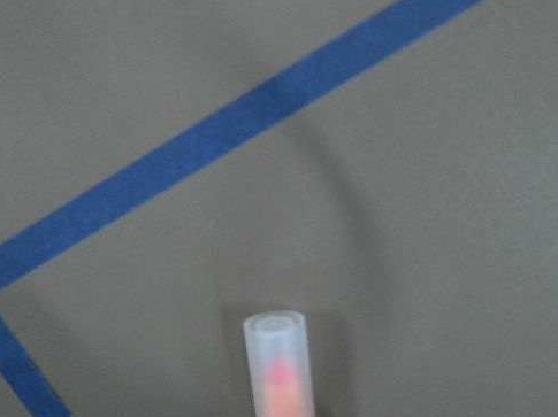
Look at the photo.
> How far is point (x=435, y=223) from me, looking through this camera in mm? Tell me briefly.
The depth is 136 mm.
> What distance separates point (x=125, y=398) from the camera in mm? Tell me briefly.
Looks like 142 mm.
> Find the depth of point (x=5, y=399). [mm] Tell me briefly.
It's roughly 141 mm from the lens.
